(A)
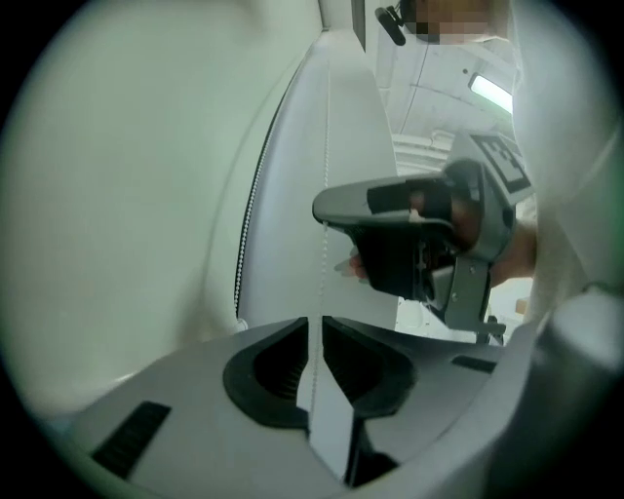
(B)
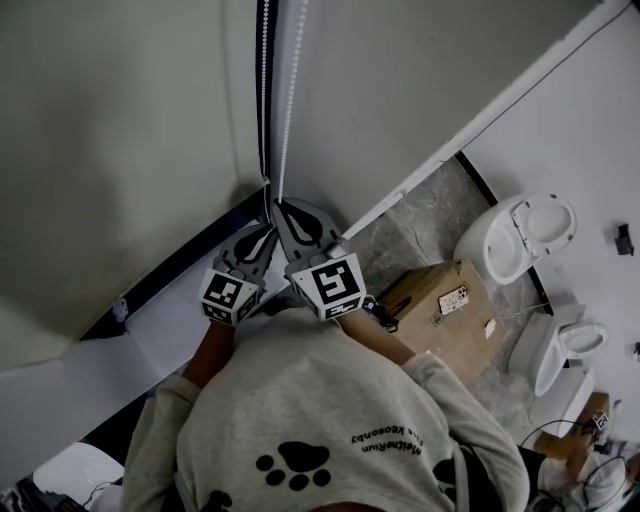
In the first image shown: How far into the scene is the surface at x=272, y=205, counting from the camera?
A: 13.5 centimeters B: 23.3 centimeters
B
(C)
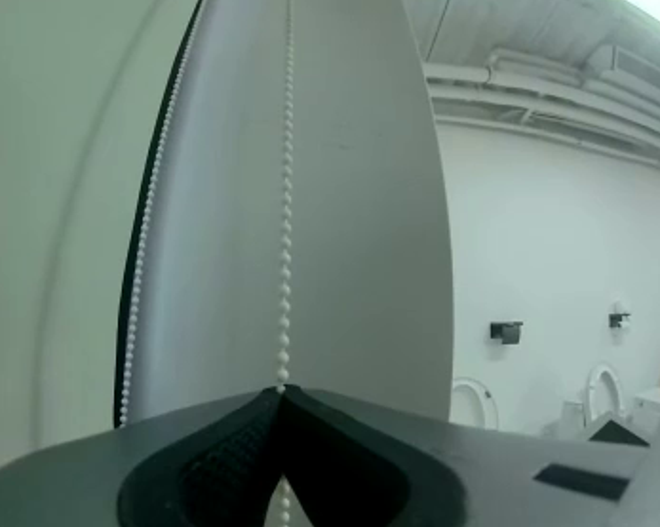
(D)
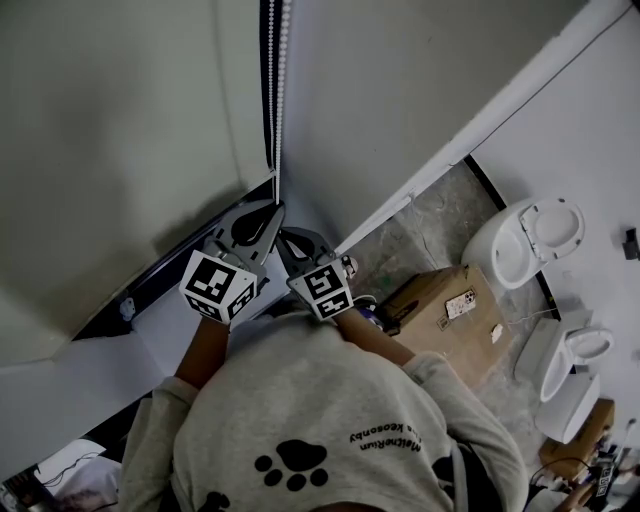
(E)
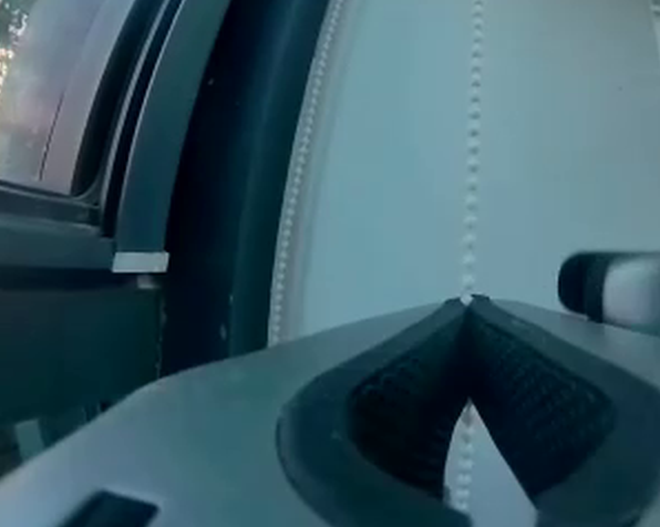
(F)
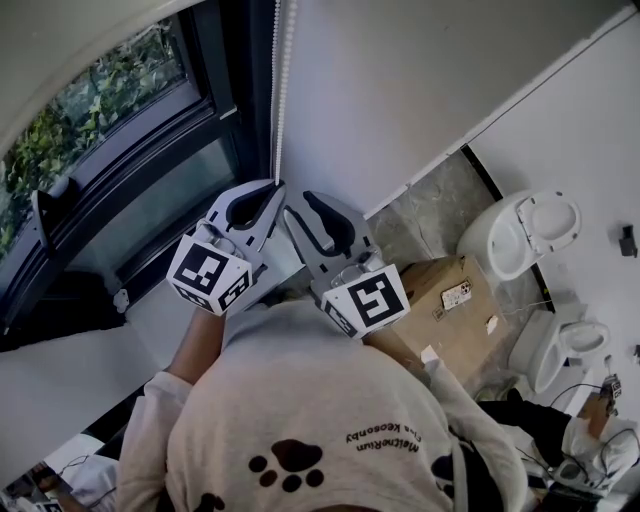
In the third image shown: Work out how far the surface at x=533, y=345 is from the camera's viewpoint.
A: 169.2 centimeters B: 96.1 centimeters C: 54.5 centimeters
A
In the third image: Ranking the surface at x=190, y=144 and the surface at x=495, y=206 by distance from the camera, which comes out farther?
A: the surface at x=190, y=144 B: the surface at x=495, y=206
B
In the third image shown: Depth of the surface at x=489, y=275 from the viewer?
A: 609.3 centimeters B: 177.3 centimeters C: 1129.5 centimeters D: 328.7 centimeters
B
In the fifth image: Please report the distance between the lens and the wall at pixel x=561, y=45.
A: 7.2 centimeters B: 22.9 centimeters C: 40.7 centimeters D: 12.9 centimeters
D
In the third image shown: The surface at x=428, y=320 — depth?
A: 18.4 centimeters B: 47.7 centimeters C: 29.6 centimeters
A
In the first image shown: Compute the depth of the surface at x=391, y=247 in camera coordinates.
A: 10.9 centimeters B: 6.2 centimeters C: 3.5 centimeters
A
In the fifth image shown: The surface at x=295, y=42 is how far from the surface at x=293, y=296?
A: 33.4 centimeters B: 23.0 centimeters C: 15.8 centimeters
C
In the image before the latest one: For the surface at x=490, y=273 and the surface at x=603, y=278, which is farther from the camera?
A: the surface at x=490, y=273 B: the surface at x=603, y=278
A
